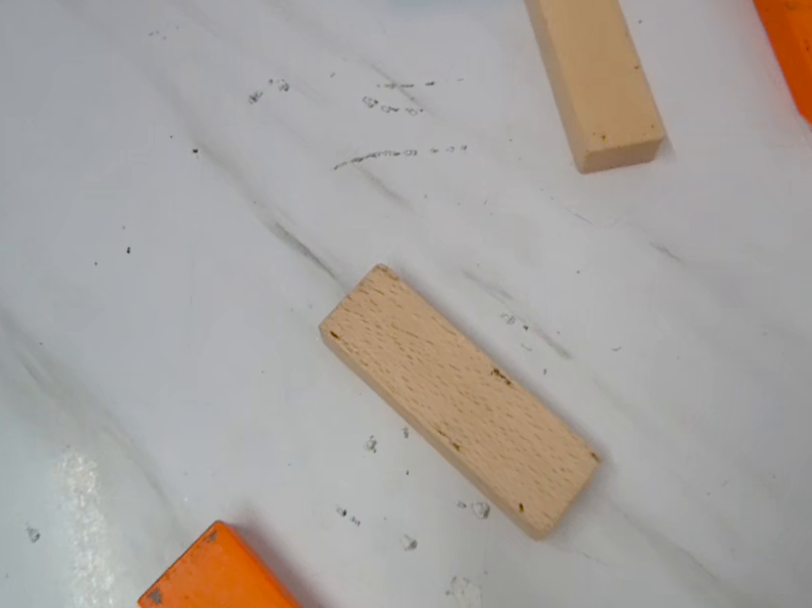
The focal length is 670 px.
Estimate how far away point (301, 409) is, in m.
0.210
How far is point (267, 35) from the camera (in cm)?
25.7
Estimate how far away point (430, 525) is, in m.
0.200
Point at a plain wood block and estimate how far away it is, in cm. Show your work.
Position in the image: (397, 341)
Edges: (347, 296), (571, 502)
Span in pixels = √((571 − 347)² + (502 − 296)²) = 304 px
Actual span ≈ 8.8 cm
Depth = focal length × actual span / span in pixels = 670 × 8.8 / 304 = 19.4 cm
